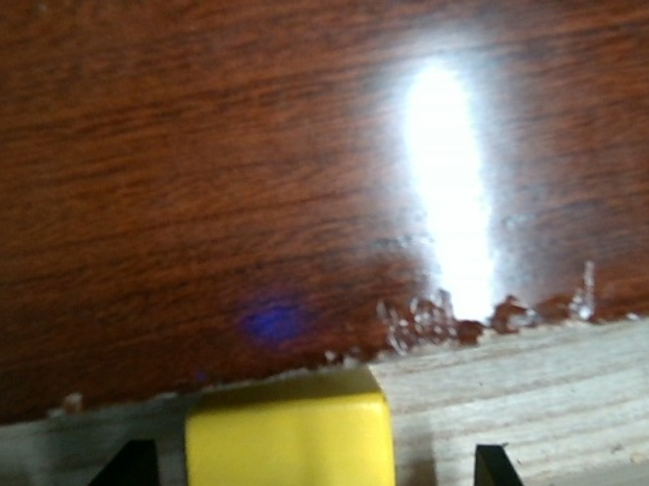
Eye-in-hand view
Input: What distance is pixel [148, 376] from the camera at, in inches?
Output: 4 in
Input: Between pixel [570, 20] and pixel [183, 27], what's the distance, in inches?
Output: 3 in
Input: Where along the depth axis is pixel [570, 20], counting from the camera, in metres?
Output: 0.10 m
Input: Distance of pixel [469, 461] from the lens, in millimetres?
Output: 180 mm
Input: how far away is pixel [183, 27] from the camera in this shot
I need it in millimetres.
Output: 97 mm
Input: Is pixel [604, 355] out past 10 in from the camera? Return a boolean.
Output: false
